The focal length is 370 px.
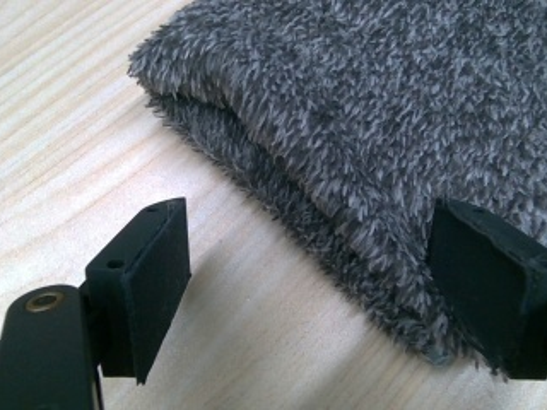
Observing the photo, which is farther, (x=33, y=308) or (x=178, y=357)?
(x=178, y=357)

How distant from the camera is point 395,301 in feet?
0.308

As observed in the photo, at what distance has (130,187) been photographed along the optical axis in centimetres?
12.2

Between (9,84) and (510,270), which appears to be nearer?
(510,270)

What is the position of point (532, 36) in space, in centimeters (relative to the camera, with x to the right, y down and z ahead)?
(8.6, -5.6, 12.1)

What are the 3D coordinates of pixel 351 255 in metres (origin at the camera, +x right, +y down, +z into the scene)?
(0.022, 0.014, 0.103)

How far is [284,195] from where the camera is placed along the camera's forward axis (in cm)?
11.1

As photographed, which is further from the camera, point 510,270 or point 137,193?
point 137,193

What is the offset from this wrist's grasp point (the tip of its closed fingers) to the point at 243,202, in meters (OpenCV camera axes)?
(-0.020, -0.008, 0.006)

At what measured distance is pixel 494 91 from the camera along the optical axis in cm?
11.1

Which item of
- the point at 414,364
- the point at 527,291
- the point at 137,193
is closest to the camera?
the point at 527,291

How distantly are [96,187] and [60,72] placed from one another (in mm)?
54

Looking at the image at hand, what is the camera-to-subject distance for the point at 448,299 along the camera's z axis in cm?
8.1

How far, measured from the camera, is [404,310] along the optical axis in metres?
0.094

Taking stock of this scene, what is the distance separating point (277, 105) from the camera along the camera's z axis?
0.323 ft

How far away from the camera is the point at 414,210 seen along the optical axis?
0.092m

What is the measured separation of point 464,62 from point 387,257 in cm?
6.9

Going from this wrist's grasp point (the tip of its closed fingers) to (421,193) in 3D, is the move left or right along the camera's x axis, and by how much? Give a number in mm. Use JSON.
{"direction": "right", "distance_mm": 29}

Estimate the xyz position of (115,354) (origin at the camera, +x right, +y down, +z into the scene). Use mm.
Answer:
(-29, 27, 67)

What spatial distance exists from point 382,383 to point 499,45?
111 mm

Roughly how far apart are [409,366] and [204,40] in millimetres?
108

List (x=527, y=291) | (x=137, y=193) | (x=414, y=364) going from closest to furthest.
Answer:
(x=527, y=291)
(x=414, y=364)
(x=137, y=193)

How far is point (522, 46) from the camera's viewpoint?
0.119 m

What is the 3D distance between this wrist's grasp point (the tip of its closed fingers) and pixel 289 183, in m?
0.015

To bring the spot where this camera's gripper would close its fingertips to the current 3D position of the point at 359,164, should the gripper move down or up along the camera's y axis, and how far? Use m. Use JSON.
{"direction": "up", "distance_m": 0.018}

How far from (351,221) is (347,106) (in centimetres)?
3.5

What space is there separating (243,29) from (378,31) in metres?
0.043
